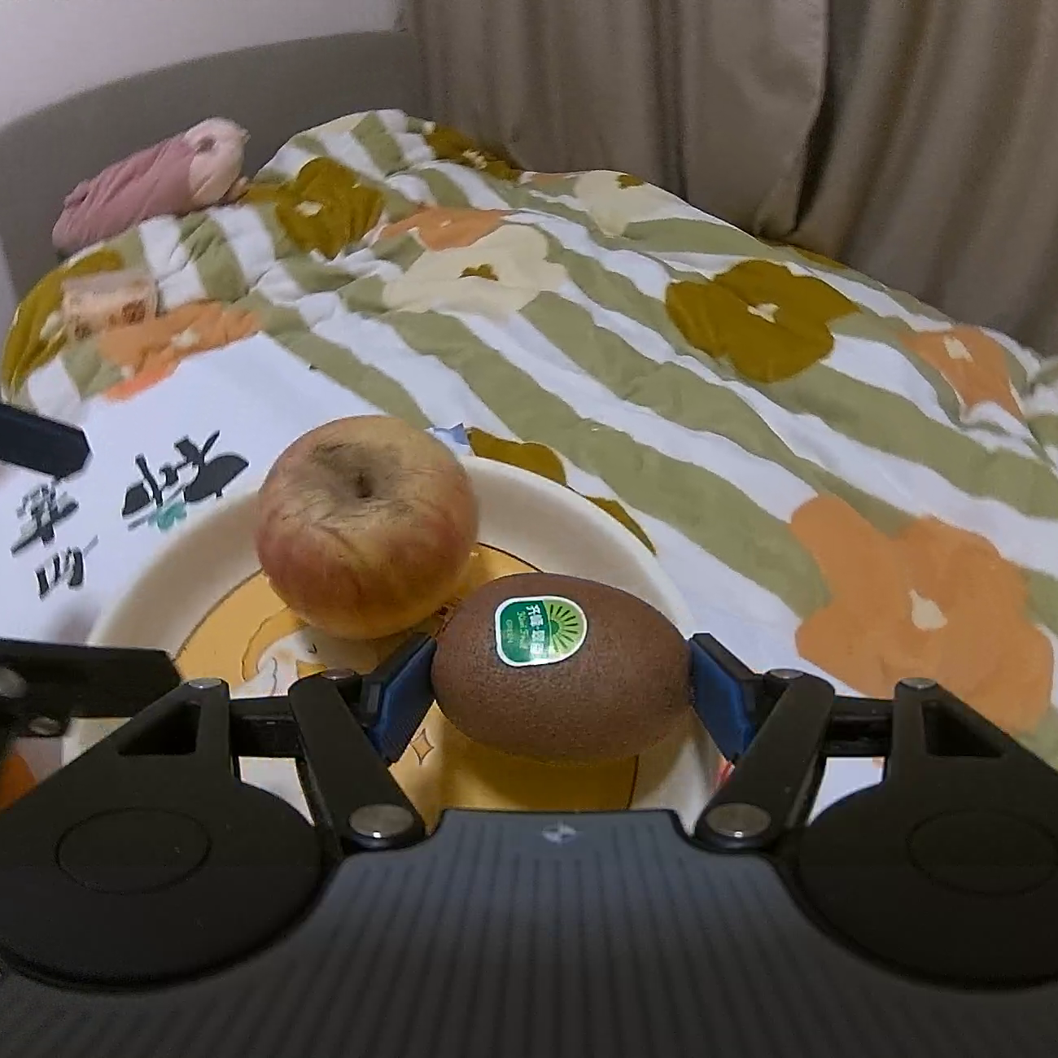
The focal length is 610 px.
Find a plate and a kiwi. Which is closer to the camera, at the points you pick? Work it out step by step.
Plate: pixel (201, 604), depth: about 19.6 cm
Kiwi: pixel (594, 688), depth: about 11.8 cm
Depths: 11.8 < 19.6
Closer to the camera: kiwi
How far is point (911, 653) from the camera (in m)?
0.403
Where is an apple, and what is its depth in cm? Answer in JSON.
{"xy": [368, 512], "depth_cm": 16.3}
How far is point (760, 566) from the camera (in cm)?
46.6
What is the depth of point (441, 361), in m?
0.689
